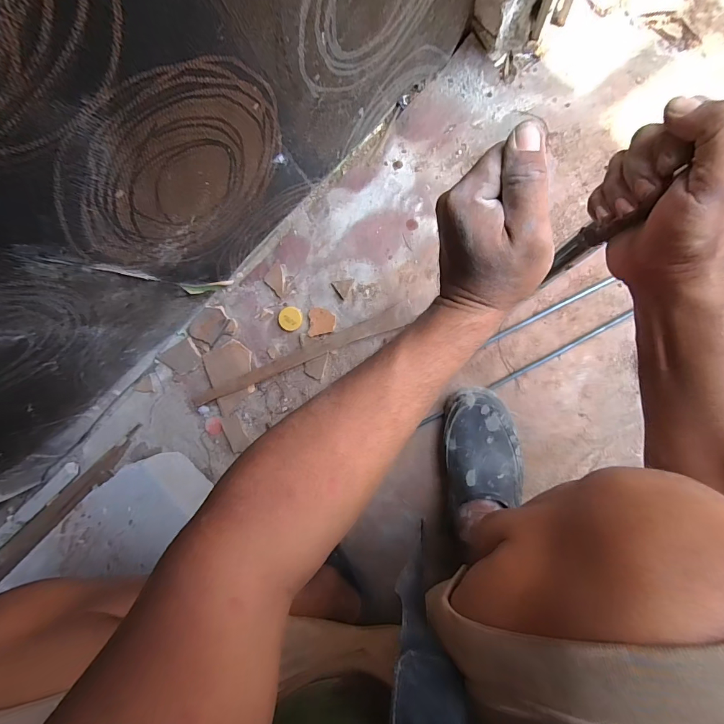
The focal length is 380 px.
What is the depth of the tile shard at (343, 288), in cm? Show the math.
Edge pixels: (330, 284), (353, 284)
True span ≈ 3.7 cm
Span in pixels = 353 - 330 = 23 px
Distance = focal length × true span / span in pixels = 380 × 3.7 / 23 = 61.1 cm
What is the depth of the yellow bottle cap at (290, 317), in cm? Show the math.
Edge pixels: (289, 305), (289, 332)
True span ≈ 4.5 cm
Span in pixels = 332 - 305 = 27 px
Distance = focal length × true span / span in pixels = 380 × 4.5 / 27 = 63.3 cm
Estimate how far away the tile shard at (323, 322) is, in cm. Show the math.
Edge pixels: (318, 307), (318, 337)
True span ≈ 4.9 cm
Span in pixels = 337 - 307 = 30 px
Distance = focal length × true span / span in pixels = 380 × 4.9 / 30 = 62.1 cm
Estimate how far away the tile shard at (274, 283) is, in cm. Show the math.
Edge pixels: (278, 263), (278, 298)
True span ≈ 5.8 cm
Span in pixels = 298 - 263 = 35 px
Distance = focal length × true span / span in pixels = 380 × 5.8 / 35 = 63.0 cm
